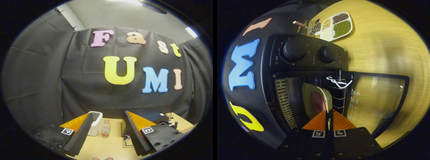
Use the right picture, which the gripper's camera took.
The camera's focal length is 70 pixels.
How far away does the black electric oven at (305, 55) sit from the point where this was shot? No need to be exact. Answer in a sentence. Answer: The distance between the lens and the black electric oven at (305, 55) is 4 inches.
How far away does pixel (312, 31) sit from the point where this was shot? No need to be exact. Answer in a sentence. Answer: The distance between the lens and pixel (312, 31) is 10 inches.
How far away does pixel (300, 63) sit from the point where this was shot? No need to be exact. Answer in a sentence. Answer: The distance between the lens and pixel (300, 63) is 4 inches.
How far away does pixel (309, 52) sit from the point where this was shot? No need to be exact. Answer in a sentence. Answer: The distance between the lens and pixel (309, 52) is 4 inches.
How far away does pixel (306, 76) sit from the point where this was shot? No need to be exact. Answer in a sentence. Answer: The distance between the lens and pixel (306, 76) is 5 inches.
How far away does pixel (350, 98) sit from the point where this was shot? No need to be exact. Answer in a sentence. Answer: The distance between the lens and pixel (350, 98) is 8 inches.
